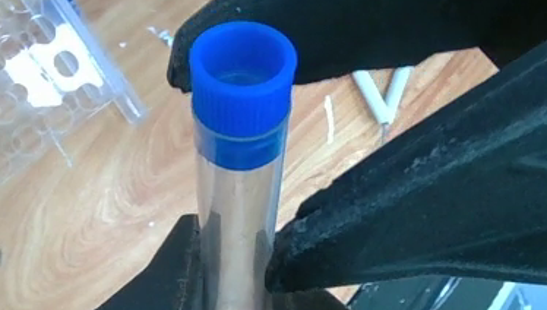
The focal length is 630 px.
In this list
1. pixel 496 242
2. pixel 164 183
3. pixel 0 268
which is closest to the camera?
pixel 496 242

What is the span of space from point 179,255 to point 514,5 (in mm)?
90

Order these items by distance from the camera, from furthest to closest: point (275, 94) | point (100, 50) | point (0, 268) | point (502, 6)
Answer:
point (100, 50) > point (0, 268) > point (502, 6) > point (275, 94)

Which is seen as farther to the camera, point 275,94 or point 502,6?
point 502,6

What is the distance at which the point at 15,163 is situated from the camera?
1.039 feet

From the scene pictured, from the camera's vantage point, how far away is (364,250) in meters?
0.089

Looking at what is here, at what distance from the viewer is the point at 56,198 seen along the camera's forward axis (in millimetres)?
331

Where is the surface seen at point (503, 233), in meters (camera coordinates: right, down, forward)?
(0.036, 0.012, 0.102)

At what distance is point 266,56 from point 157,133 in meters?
0.296

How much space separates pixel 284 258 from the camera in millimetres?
97

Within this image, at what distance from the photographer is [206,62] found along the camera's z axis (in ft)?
0.265

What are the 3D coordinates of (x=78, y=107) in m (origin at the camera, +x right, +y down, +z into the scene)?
(-0.106, -0.026, 0.338)

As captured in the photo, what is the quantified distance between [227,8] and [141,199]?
0.269m

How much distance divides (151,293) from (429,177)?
46mm

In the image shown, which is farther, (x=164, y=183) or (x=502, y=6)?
(x=164, y=183)

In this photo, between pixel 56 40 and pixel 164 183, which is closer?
pixel 56 40

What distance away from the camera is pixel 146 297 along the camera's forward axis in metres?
0.096

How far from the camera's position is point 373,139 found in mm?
477

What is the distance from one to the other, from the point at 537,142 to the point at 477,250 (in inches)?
0.98

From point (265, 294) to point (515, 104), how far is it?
0.055 m

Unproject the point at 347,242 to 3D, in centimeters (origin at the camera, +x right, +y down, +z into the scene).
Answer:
(1.0, 1.2, 8.7)

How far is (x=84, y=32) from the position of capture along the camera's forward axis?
1.084 ft

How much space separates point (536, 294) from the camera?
1.945ft
